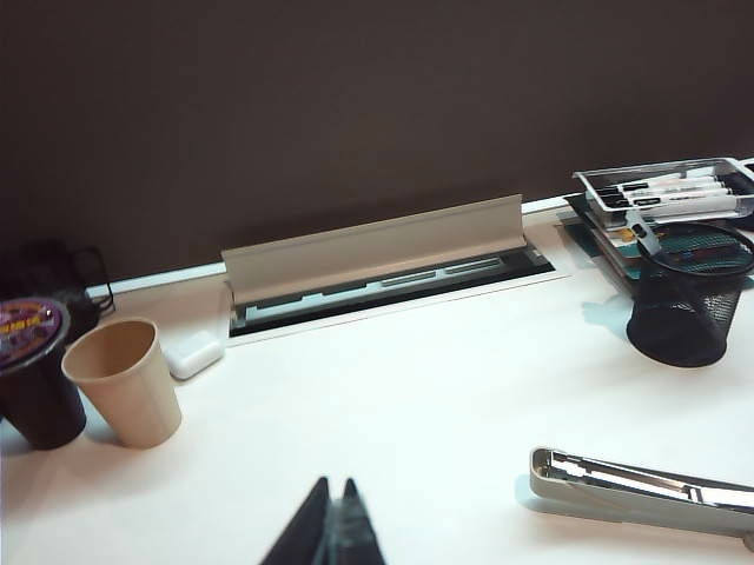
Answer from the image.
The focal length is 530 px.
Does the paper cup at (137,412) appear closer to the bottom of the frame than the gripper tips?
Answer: no
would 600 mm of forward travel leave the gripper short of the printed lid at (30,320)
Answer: no
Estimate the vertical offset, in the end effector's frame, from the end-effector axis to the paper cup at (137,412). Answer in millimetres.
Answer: 222 mm down
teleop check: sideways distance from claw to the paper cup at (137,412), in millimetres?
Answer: 195 mm left
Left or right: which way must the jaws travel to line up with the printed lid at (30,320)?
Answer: left
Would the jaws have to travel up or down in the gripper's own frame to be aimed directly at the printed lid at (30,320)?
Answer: down
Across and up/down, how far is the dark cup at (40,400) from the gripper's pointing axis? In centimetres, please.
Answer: 27.2 cm left and 21.2 cm down
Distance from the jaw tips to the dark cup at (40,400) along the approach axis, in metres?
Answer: 0.265 m
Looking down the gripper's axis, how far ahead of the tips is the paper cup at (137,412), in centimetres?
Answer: 26.3 cm
